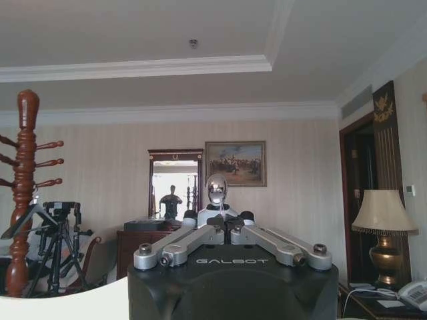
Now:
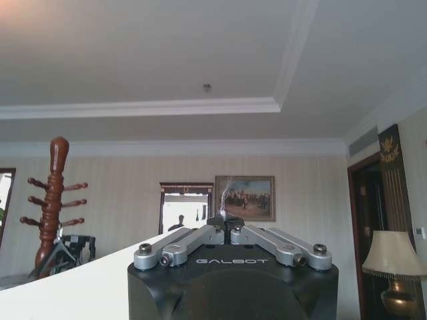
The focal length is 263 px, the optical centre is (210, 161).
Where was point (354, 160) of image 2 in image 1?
[346, 122]
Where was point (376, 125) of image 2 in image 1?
[371, 84]
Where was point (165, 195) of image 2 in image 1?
[154, 162]
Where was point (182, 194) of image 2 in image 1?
[172, 161]
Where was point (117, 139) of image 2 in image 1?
[100, 105]
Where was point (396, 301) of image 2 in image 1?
[384, 256]
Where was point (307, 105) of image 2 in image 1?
[300, 62]
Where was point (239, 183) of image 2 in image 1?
[230, 149]
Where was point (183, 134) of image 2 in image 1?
[171, 98]
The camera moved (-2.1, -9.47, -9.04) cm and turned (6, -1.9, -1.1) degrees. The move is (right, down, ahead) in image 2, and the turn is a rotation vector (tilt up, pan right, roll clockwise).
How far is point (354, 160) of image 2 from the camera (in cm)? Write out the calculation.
Same point in image 1: (346, 122)
Lens distortion: small
With the camera's turn undone = (346, 122) rotated by (-6, 1.9, 1.1) degrees = (356, 152)
Parallax in y = 152 - 160 = -8 px, too small to triangulate
Estimated depth ≈ 322.6 cm
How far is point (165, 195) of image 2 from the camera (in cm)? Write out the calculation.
Same point in image 1: (154, 162)
Lens distortion: small
With the camera's turn undone = (154, 162) rotated by (-6, 1.9, 1.1) degrees = (162, 189)
Parallax in y = 189 - 195 = -6 px, too small to triangulate
Estimated depth ≈ 360.9 cm
